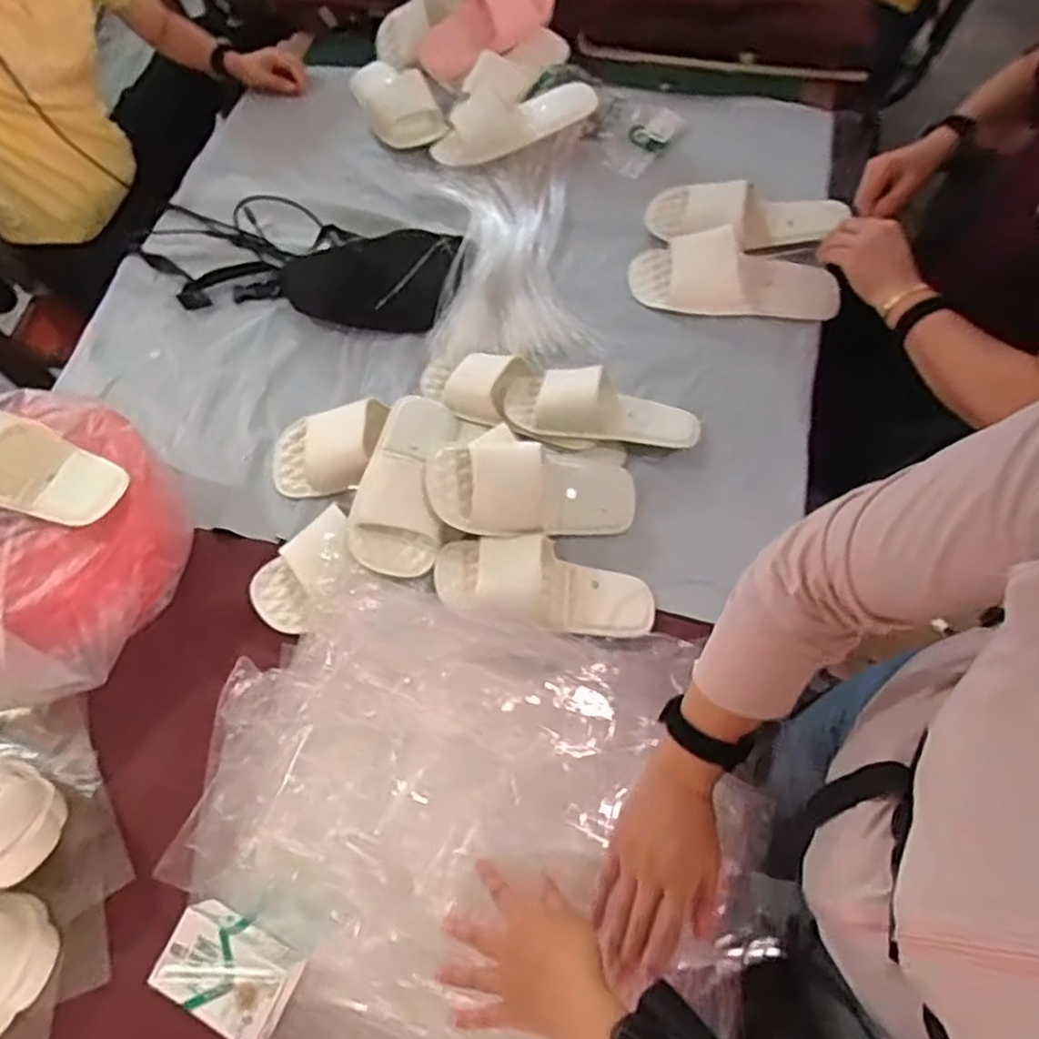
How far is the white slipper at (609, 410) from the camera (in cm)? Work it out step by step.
Opposite edges: (502, 405), (700, 421)
True size across the line of sight ≈ 23.5 cm
Apparent size = sqrt((700 - 502)^2 + (421 - 405)^2) = 199 px
Focal length ≈ 700 px
Distance from the camera = focal length * true size / apparent size = 700 * 23.5 / 199 = 82.7 cm
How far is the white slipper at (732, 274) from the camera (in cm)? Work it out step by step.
Opposite edges: (627, 271), (837, 282)
True size across the line of sight ≈ 28.7 cm
Apparent size = sqrt((837 - 627)^2 + (282 - 271)^2) = 210 px
Distance from the camera = focal length * true size / apparent size = 700 * 28.7 / 210 = 95.7 cm
